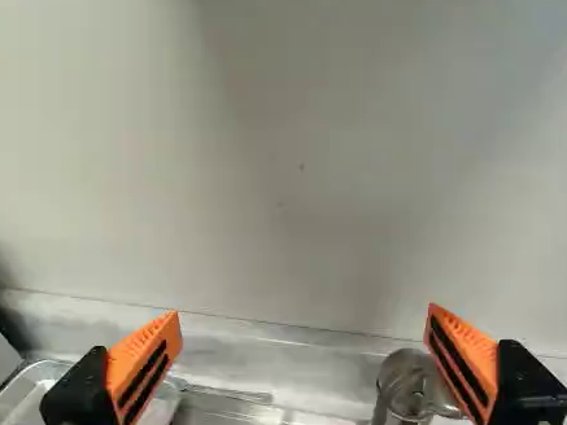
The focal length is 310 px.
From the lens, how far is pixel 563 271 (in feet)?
0.858

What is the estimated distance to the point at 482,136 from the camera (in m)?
0.227

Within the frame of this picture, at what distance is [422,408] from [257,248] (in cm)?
20.3

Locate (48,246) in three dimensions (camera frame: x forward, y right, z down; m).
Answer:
(0.392, -0.289, 0.044)

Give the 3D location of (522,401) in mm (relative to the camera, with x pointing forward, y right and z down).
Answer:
(92, 80, 63)

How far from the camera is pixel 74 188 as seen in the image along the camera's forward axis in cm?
33.5

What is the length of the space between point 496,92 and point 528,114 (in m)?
0.029

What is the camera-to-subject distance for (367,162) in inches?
10.03

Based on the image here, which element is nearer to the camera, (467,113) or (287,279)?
(467,113)

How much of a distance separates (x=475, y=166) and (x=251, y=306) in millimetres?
275

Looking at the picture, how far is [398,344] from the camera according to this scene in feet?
1.117

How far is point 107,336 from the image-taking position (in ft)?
1.354

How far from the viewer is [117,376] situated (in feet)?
0.392

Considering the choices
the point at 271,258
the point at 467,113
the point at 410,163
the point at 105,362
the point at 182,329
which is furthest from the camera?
the point at 182,329

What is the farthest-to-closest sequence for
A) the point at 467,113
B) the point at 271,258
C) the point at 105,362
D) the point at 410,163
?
1. the point at 271,258
2. the point at 410,163
3. the point at 467,113
4. the point at 105,362

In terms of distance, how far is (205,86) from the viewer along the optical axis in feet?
0.837

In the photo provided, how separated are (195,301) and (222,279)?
0.061 meters

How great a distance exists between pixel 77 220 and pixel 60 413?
1.017ft

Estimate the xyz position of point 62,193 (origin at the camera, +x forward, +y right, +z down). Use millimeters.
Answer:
(343, -233, -19)

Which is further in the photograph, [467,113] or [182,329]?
[182,329]

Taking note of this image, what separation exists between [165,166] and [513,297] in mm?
358

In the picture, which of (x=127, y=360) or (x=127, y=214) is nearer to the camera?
(x=127, y=360)

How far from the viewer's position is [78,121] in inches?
11.64
